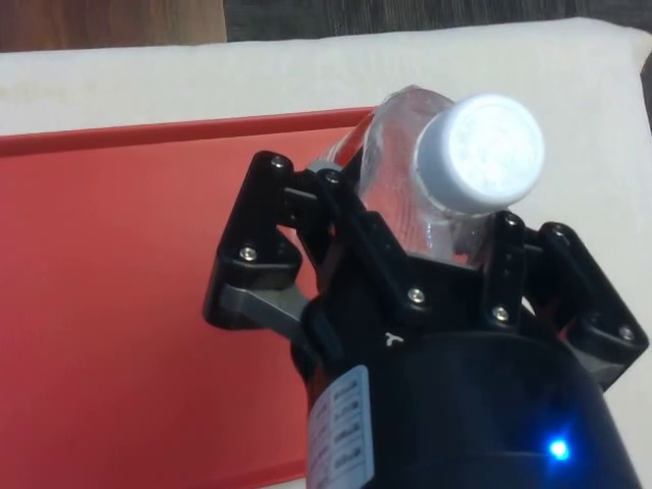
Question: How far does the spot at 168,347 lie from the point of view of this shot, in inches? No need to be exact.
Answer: Looks like 17 inches.

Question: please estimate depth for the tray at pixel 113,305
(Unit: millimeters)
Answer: Looks like 427 millimeters.

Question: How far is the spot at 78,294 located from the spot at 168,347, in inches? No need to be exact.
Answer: Straight line: 3 inches.

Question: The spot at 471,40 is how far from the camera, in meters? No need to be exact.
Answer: Around 0.52 meters.

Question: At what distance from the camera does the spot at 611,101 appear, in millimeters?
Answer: It's roughly 548 millimeters from the lens.

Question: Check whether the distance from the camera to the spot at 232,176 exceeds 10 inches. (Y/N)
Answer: Y

